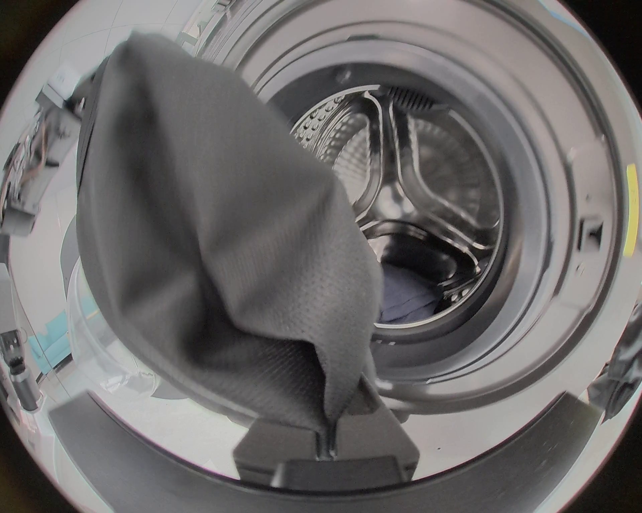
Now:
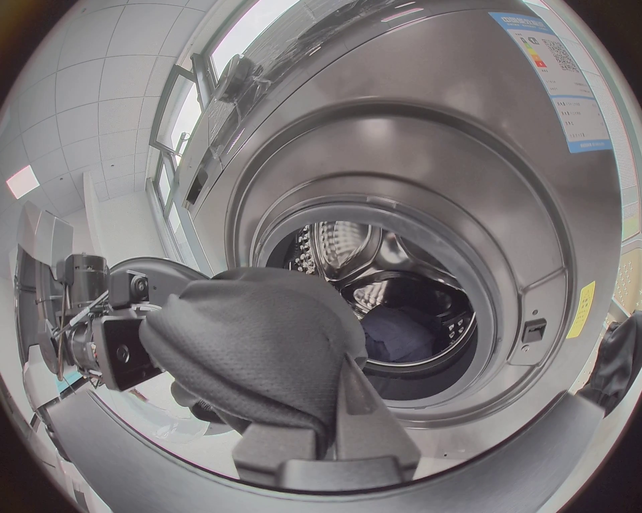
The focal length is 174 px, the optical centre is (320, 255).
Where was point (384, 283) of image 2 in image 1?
[381, 239]
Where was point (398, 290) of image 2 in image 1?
[397, 250]
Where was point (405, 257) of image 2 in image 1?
[409, 207]
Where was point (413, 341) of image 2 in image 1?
[412, 300]
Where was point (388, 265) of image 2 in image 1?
[387, 219]
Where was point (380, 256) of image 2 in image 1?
[378, 209]
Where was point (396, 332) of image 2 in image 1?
[393, 287]
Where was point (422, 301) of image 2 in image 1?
[424, 264]
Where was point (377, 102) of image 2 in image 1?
out of view
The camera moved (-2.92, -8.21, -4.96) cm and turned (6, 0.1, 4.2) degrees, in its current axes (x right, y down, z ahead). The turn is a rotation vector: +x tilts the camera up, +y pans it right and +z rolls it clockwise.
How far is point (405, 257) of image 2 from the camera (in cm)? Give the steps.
Same point in image 1: (409, 207)
Lens distortion: too large to triangulate
Depth ~ 40.1 cm
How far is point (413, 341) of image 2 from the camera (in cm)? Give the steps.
Same point in image 1: (412, 300)
Lens distortion: too large to triangulate
Depth ~ 29.6 cm
